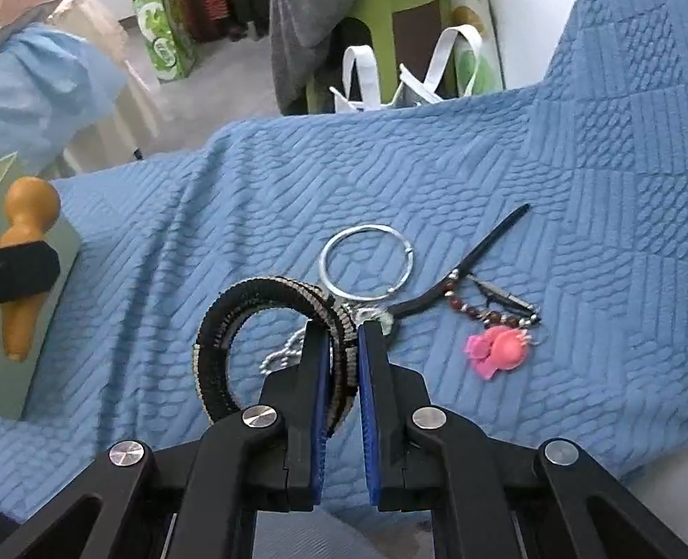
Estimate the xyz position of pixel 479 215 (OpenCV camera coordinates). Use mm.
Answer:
(105, -48, 317)

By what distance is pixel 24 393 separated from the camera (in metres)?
0.251

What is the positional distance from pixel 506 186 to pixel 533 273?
0.290 ft

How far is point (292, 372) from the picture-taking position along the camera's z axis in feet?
0.327

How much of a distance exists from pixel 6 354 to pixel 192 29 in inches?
68.84

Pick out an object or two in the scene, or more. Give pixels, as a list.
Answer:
- black patterned woven bangle (264, 301)

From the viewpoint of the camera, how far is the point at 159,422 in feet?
0.785

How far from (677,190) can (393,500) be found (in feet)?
0.923

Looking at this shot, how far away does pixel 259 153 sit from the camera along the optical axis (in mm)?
376

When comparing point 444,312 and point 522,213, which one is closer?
point 444,312

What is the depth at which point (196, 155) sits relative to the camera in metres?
0.388

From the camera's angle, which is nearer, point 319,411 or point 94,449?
point 319,411

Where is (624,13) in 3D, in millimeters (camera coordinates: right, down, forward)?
(220, -195, 229)

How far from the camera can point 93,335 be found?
282mm

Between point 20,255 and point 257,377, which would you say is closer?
point 20,255

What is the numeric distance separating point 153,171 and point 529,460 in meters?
0.410

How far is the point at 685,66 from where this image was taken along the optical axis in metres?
0.187

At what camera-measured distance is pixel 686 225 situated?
0.216 metres
